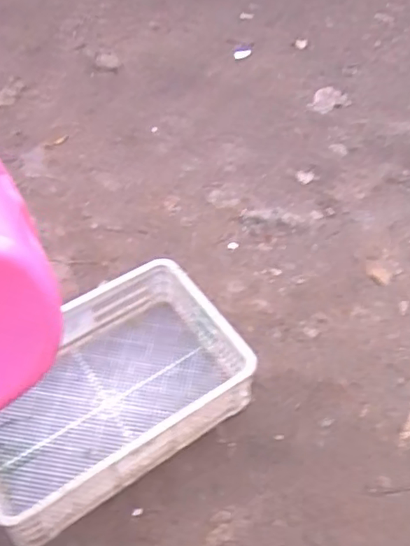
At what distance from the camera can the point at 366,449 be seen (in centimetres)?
126.8

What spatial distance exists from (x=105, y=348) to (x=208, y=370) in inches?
10.50

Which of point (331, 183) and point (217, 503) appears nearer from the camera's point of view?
point (217, 503)

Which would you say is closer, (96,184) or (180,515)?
(180,515)

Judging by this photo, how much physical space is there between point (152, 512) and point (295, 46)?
2.016m

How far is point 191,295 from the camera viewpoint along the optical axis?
137.3 cm

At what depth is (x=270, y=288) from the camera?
1572 mm

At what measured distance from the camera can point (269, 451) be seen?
1.288 m

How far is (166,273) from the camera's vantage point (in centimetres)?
141.7

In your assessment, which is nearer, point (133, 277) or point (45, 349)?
point (45, 349)

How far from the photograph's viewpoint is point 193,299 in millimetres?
1370

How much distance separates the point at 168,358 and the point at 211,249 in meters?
0.377

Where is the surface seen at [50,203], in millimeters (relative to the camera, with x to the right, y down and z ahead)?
(-502, -229, 1842)

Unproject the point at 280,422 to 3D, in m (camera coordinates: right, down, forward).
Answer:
(0.182, 0.354, 1.327)

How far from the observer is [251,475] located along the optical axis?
125.6cm

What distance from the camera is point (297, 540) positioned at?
1171 mm

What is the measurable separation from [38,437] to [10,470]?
8.7 centimetres

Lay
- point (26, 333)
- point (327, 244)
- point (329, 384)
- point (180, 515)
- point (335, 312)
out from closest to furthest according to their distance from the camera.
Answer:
point (26, 333) → point (180, 515) → point (329, 384) → point (335, 312) → point (327, 244)

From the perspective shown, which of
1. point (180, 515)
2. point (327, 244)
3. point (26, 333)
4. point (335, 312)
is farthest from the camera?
point (327, 244)

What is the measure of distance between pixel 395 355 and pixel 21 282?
3.556 feet

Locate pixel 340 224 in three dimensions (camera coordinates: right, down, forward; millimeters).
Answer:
(434, -157, 1752)

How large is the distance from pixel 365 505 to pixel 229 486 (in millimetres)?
295

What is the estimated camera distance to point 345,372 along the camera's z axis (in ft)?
4.597
